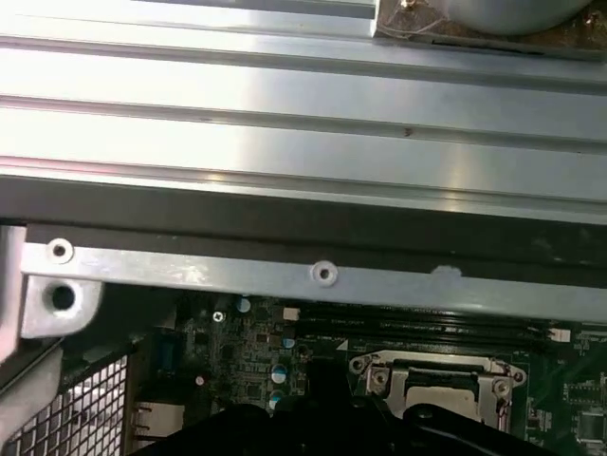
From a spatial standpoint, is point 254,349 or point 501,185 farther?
point 501,185

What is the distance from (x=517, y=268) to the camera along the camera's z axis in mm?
71

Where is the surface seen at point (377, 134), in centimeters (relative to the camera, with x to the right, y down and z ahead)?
(5.1, -6.4, 24.9)

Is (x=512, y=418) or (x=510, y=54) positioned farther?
(x=510, y=54)

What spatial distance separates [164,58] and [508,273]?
0.250 meters

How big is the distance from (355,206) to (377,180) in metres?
0.184

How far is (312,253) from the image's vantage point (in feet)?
0.231

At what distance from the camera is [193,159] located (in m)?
0.244

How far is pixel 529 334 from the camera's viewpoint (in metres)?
0.215

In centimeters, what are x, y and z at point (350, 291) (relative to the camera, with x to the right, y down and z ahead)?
(0.9, 1.1, 7.1)

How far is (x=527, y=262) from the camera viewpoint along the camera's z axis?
0.070m

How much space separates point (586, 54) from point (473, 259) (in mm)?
260

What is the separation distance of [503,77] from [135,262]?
26.7 centimetres

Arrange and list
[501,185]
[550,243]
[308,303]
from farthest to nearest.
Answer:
[501,185] > [308,303] > [550,243]

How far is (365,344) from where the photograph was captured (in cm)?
21.7

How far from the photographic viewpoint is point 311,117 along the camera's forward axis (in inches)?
9.74

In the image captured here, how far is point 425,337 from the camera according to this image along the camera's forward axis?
21.7 centimetres
